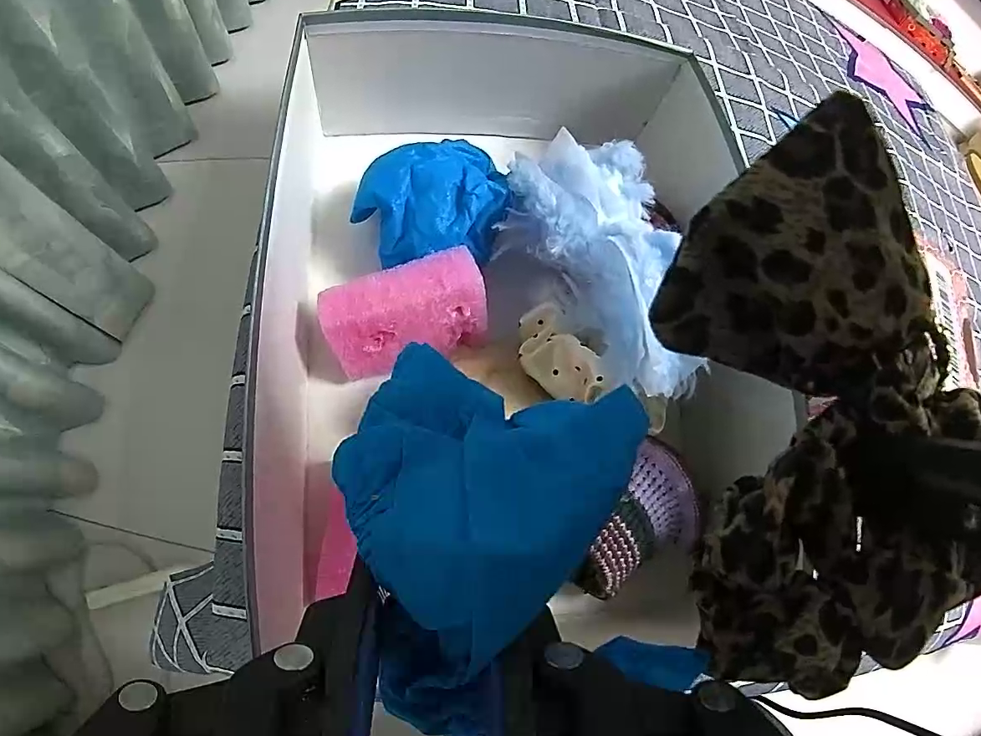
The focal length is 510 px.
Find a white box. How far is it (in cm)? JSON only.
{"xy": [379, 79], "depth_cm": 22.3}
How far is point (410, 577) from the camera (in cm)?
8.6
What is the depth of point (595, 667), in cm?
7.2
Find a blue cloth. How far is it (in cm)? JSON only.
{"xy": [439, 196], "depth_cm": 20.9}
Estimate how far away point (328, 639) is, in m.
0.08
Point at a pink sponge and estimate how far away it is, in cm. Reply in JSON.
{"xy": [430, 298], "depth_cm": 20.4}
